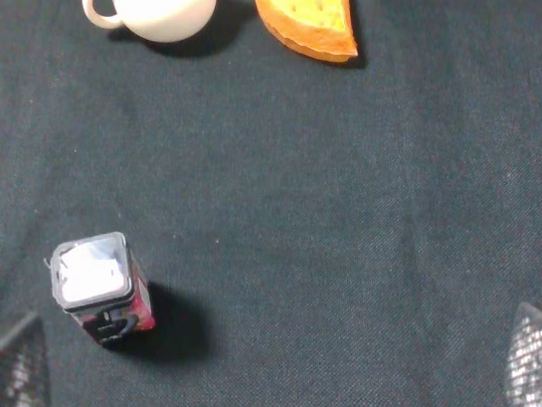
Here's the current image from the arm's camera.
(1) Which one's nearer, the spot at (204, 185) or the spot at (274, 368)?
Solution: The spot at (274, 368), I think.
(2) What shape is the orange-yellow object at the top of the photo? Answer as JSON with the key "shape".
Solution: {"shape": "wedge"}
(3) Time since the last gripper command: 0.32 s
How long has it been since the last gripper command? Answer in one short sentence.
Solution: It has been 0.32 s since the last gripper command.
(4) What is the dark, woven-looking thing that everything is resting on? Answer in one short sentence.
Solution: It is a dark cloth.
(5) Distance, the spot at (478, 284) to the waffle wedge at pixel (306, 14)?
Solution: roughly 0.252 m
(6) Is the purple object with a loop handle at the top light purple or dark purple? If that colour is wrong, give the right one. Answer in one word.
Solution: Cream
